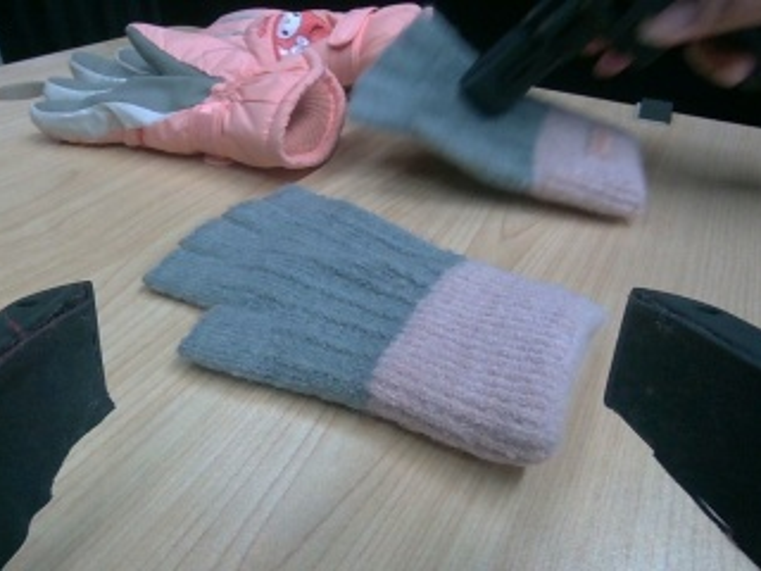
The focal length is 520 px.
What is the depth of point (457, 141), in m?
0.264
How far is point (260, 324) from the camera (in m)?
0.177
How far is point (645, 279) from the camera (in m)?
0.216
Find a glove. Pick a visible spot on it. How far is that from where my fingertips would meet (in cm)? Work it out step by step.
Where the fingertips would meet: pixel (350, 320), depth ~ 11.4 cm
Glove: pixel (357, 317), depth ~ 17.7 cm
Ahead = object depth - fingertip depth = 17.7 - 11.4 = 6.3 cm
Right of the fingertips ~ 0.8 cm
Down from the fingertips ~ 0.3 cm
Distance = sqrt(ahead**2 + right**2 + down**2) = sqrt(6.3**2 + 0.8**2 + 0.3**2) = 6.4 cm
